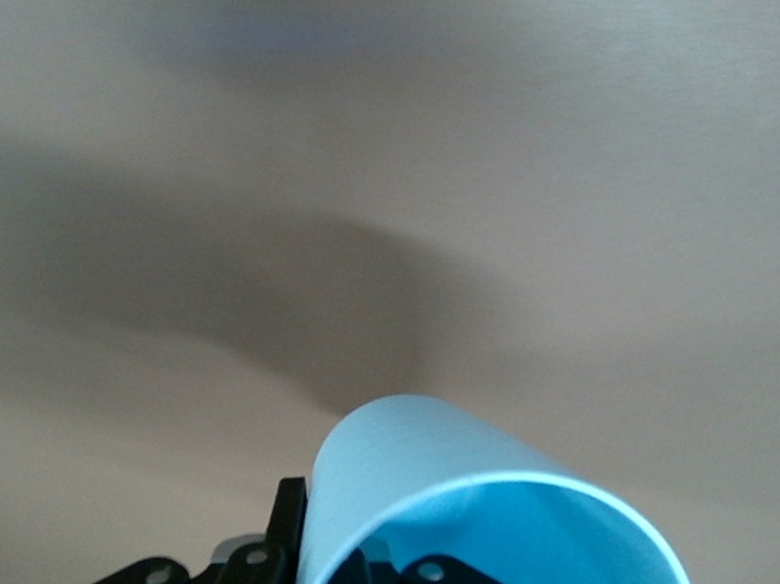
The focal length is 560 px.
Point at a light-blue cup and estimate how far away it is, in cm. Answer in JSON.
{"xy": [414, 474], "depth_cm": 12.2}
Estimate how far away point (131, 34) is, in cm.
18.0
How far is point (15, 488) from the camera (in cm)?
30.4
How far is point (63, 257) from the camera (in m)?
0.226
